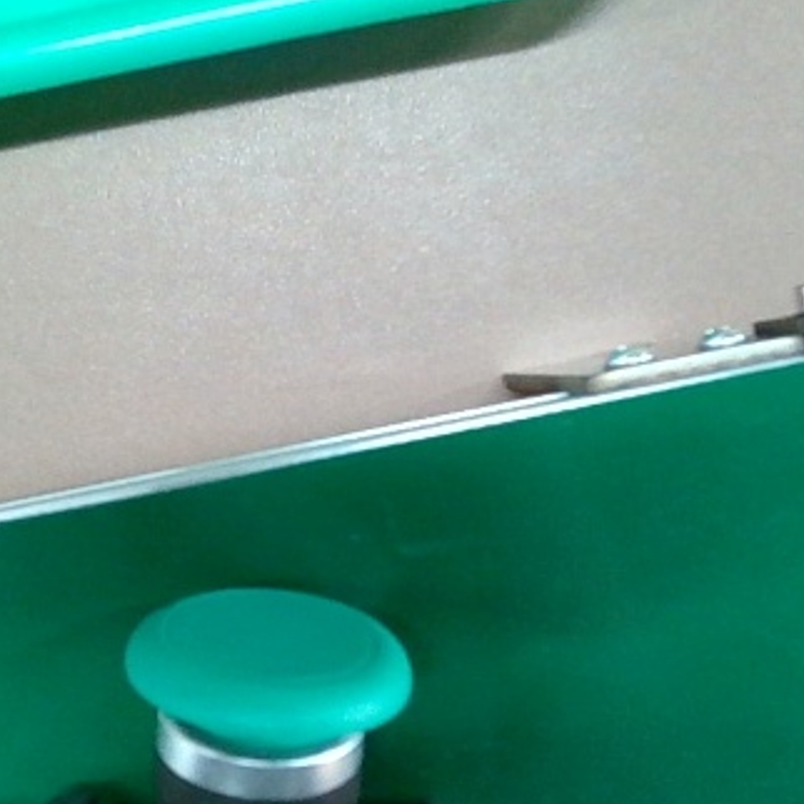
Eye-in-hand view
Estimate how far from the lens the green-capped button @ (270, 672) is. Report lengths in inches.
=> 5.0 inches.
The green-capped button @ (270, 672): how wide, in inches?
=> 1.5 inches.
